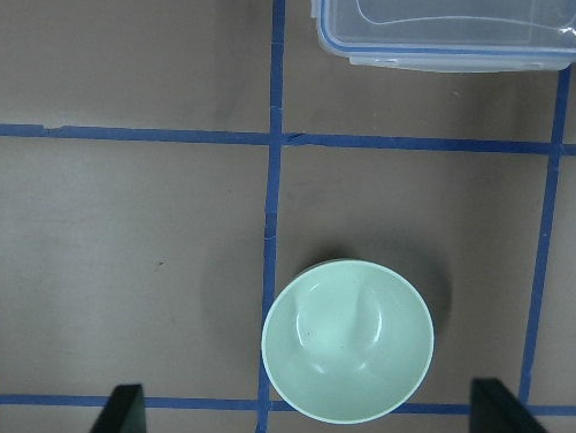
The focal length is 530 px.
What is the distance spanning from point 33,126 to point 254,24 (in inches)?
7.84

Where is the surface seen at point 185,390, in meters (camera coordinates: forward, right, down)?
(0.482, -0.092, 0.156)

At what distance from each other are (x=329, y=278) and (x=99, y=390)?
9.02 inches

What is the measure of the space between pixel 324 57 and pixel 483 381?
340 millimetres

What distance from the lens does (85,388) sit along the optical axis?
18.71 inches

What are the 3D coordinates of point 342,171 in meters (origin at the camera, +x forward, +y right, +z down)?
(0.454, 0.046, -0.039)

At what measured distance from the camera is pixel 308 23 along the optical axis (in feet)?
1.41

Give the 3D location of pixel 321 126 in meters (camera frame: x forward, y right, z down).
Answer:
(0.446, 0.028, -0.075)

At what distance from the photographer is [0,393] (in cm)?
47.1

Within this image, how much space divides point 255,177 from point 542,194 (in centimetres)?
24.6

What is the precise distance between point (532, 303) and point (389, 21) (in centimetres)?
28.5

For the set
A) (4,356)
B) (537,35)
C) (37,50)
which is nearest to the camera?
(537,35)

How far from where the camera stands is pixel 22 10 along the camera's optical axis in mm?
413

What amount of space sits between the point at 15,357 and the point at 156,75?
27.7 cm

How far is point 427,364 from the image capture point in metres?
0.43

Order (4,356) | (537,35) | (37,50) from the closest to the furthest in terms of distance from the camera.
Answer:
(537,35) → (37,50) → (4,356)

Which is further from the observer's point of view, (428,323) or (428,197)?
(428,197)

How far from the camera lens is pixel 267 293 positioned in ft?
1.54

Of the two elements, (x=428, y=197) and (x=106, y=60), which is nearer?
(x=106, y=60)

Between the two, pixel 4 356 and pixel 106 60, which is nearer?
pixel 106 60

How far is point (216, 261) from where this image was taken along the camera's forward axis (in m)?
0.46

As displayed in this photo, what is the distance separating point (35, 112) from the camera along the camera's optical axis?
0.43m

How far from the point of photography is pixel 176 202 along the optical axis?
0.45 m
